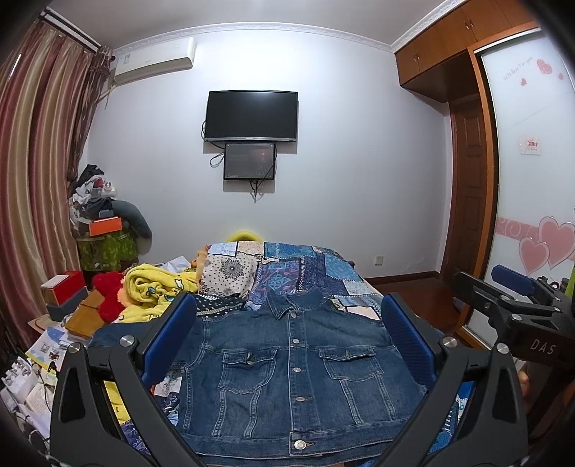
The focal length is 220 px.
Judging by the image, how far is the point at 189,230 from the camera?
67.93 inches

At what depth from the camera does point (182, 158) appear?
1584 mm

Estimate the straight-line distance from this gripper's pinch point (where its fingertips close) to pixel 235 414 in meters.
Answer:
0.314

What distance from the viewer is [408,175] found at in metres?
1.877

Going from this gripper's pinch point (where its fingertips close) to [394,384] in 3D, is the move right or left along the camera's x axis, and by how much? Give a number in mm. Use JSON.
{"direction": "right", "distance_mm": 195}

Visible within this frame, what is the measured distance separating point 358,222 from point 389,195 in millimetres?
406

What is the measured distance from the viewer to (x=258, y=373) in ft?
1.275

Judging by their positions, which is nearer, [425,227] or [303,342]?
[303,342]

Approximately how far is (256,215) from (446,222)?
2.026 metres

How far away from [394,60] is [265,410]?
2739 mm

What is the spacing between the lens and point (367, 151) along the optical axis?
1780 millimetres

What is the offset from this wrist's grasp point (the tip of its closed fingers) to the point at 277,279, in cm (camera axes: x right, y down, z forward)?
(-4.3, 15.5, 73.6)

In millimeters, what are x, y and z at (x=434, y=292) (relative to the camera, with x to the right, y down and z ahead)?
(1457, 610, 1800)

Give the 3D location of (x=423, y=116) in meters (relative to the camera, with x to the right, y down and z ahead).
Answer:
(1.418, -1.216, 1.768)

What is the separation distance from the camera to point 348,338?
0.510m

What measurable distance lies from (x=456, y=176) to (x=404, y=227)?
33.86 inches

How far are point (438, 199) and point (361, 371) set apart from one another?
2283 mm

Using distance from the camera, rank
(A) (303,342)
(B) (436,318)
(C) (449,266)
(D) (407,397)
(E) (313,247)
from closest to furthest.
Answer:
1. (D) (407,397)
2. (A) (303,342)
3. (E) (313,247)
4. (B) (436,318)
5. (C) (449,266)

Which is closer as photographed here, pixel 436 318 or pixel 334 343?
pixel 334 343

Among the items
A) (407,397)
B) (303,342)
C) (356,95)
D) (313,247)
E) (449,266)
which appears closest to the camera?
(407,397)

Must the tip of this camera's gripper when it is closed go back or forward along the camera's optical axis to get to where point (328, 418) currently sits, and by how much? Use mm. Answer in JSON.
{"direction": "forward", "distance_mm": 106}

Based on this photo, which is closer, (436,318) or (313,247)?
(313,247)

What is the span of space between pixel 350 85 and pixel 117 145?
7.193 feet

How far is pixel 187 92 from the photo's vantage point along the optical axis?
1.455 meters

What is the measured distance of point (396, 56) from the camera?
61.76 inches

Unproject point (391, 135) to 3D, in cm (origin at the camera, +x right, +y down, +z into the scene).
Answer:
(96.1, -90.0, 177.3)

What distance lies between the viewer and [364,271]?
203.6cm
